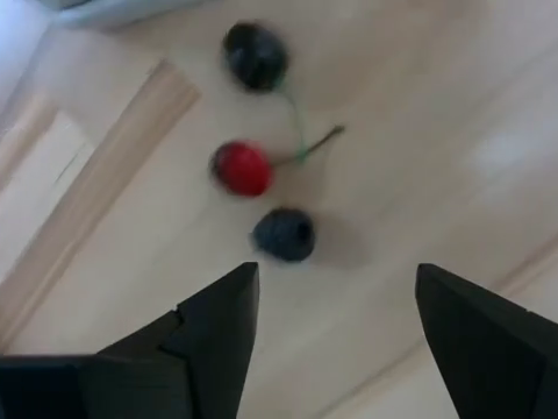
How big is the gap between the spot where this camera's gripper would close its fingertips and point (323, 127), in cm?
8.5

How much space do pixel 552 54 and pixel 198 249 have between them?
0.602 feet

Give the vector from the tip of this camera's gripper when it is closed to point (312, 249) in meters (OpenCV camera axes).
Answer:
(-0.002, -0.001, 0.067)

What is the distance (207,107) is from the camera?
183 mm

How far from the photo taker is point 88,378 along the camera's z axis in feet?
0.12

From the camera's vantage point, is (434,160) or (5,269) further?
(5,269)

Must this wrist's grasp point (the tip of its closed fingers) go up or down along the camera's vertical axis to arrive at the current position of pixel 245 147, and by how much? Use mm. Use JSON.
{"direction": "up", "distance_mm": 46}

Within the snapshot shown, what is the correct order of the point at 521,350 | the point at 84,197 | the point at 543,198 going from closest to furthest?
the point at 521,350
the point at 543,198
the point at 84,197

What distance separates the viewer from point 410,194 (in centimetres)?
16.9

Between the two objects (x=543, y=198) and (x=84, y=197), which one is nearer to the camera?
(x=543, y=198)

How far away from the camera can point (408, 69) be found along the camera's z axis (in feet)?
0.52

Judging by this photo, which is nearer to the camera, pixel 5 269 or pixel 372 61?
pixel 372 61

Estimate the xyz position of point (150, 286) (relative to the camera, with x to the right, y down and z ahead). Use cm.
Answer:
(-7.1, 4.3, 21.4)

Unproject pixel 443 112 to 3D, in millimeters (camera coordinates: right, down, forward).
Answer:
(71, -42, 158)

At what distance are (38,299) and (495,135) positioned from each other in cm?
25.8

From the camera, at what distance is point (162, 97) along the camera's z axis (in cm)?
18.7

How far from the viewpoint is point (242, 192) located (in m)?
0.16

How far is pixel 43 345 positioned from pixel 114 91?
157 mm

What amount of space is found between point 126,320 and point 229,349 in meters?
0.17

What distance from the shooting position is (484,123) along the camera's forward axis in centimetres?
15.5

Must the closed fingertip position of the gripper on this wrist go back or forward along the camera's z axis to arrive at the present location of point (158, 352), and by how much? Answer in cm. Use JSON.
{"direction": "back", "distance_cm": 4.9}

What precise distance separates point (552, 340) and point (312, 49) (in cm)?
14.4

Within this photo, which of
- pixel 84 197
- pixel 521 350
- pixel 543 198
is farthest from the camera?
pixel 84 197

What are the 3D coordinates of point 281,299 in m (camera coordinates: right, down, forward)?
(0.002, 0.047, 0.196)

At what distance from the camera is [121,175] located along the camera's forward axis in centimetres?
20.3

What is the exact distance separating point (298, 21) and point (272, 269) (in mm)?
117

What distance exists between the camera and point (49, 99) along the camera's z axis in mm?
197
